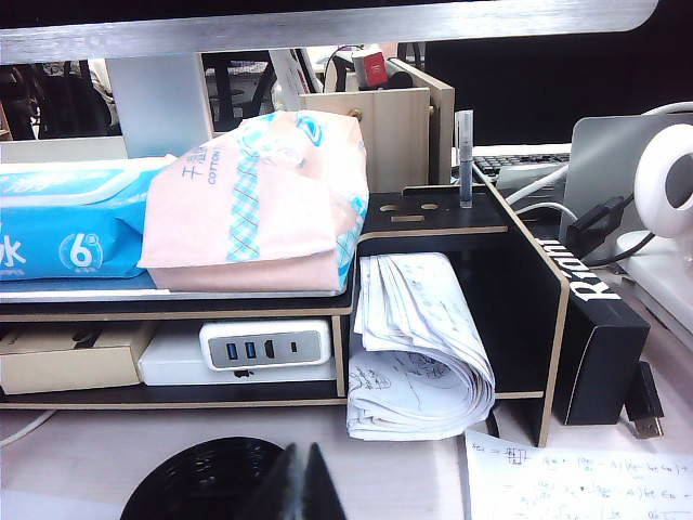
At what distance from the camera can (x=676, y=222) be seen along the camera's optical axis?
400mm

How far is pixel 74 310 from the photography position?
298mm

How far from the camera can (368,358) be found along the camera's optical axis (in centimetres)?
30.0

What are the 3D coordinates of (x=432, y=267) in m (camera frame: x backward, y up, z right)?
(-0.352, -0.006, 0.057)

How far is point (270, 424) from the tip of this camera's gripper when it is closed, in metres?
0.279

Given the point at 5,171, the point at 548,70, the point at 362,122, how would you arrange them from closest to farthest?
the point at 5,171
the point at 362,122
the point at 548,70

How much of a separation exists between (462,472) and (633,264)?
259 mm

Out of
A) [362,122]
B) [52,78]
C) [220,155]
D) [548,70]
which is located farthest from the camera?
[52,78]

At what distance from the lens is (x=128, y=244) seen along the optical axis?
0.961ft

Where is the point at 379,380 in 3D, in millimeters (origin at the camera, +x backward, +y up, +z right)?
(-289, -72, 16)

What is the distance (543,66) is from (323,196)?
0.527m

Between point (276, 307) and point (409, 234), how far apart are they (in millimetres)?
132

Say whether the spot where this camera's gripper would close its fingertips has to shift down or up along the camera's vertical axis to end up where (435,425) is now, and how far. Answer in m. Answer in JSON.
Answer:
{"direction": "down", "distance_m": 0.057}

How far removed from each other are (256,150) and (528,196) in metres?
0.352

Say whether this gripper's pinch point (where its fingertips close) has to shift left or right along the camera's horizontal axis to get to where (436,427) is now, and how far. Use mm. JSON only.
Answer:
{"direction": "right", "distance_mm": 56}

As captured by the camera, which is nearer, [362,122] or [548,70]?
[362,122]

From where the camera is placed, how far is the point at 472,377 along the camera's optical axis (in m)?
0.267

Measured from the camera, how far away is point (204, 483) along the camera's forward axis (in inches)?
11.93

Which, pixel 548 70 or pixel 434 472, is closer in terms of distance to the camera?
pixel 434 472

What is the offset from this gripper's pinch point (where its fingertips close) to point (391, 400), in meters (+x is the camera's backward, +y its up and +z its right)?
(-0.185, -0.044, 0.031)

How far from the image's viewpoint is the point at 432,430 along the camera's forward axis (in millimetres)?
279

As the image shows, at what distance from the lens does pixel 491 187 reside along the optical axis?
436 millimetres

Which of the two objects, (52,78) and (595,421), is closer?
(595,421)

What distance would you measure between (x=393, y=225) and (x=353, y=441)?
0.163 metres

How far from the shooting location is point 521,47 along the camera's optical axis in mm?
660

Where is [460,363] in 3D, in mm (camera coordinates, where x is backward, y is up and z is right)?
(-261, -56, 57)
